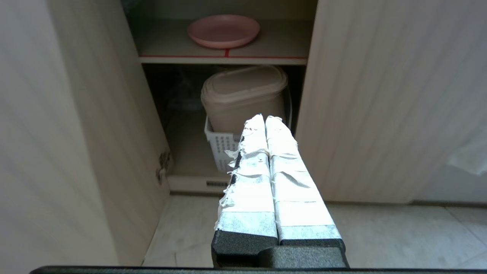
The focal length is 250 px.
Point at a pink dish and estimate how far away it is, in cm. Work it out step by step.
Pixel: (223, 30)
Endpoints: (187, 31), (259, 31)
Apparent size = 259 - 187 = 72 px
Real size ≈ 19.2 cm
Distance from the camera = focal length * real size / apparent size = 250 * 19.2 / 72 = 66.7 cm
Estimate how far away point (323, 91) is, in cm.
51.8
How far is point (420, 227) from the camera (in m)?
0.77
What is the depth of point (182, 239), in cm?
77.2
